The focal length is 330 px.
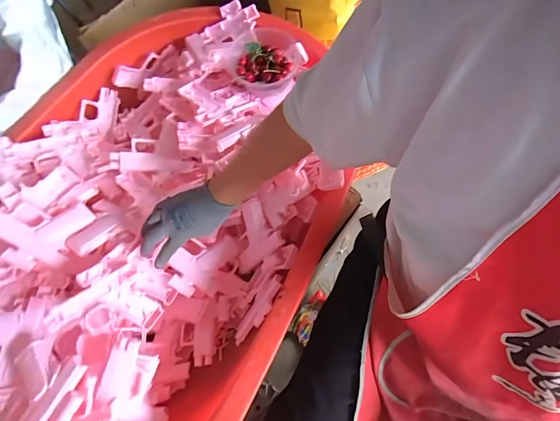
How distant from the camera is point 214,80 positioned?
28.60 inches

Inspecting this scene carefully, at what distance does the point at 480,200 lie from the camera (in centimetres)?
19.3

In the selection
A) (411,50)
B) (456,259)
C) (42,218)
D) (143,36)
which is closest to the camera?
(411,50)

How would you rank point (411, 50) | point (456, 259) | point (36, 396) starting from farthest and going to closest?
point (36, 396)
point (456, 259)
point (411, 50)

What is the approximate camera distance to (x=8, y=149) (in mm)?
636

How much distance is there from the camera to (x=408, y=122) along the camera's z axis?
0.232 meters

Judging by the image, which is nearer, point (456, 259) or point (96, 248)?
point (456, 259)

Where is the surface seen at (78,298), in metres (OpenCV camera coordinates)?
(-0.292, 0.127, 0.532)

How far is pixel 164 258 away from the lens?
1.873 ft

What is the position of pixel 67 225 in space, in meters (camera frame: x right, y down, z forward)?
(-0.355, 0.024, 0.608)

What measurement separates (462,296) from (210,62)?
66.2cm

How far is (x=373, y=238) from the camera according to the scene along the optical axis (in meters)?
0.562

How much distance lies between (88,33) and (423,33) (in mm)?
1073

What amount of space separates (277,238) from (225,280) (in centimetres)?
13.5

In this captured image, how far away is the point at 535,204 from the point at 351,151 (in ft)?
0.558

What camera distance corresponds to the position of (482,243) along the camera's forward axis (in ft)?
0.659

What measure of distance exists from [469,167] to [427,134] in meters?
0.033

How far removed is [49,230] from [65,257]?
0.164ft

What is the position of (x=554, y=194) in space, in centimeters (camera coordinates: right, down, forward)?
(14.4, -0.9, 16.1)

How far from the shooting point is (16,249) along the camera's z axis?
57.5 cm

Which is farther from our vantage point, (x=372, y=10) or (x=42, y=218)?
(x=42, y=218)

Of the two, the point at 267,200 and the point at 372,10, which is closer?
the point at 372,10

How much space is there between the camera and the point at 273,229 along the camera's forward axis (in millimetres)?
602
